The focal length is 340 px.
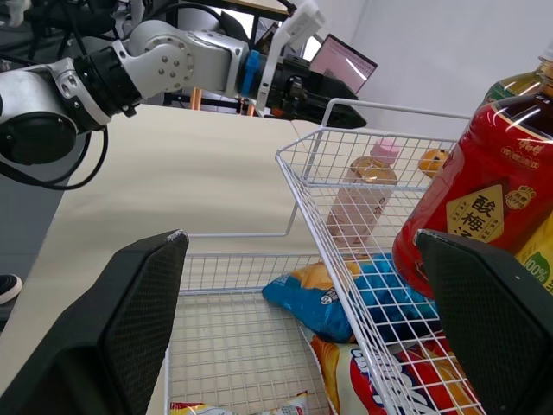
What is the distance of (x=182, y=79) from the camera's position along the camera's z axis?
333 mm

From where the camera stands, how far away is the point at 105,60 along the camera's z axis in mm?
306

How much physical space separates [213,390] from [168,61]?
11.59 inches

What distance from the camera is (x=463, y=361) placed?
0.079 metres

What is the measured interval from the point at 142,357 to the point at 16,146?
300mm

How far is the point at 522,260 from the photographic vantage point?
6.15 inches

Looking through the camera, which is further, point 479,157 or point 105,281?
point 479,157

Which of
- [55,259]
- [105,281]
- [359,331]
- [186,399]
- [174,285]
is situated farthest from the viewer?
[55,259]

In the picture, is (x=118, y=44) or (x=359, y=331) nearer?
(x=359, y=331)

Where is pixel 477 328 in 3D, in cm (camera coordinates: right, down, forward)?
(4.4, 2.6, 7.4)

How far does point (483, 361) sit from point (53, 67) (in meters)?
0.373

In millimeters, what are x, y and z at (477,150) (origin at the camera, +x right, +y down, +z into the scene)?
(101, -29, 170)

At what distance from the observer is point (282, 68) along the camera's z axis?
33.8 cm

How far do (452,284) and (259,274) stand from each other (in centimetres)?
31.4

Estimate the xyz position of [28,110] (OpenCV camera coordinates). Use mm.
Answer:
(-205, -81, 275)

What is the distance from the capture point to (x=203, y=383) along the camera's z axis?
0.284m

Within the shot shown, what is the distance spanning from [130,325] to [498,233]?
7.05 inches

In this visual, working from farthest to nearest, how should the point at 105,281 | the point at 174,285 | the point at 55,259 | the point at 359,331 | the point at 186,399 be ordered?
the point at 55,259
the point at 186,399
the point at 359,331
the point at 174,285
the point at 105,281

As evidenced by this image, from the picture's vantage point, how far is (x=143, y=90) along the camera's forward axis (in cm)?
32.4

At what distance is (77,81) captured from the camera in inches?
11.82

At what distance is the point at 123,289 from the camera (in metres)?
0.064

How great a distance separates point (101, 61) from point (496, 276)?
0.346 metres

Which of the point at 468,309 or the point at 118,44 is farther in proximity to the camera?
the point at 118,44
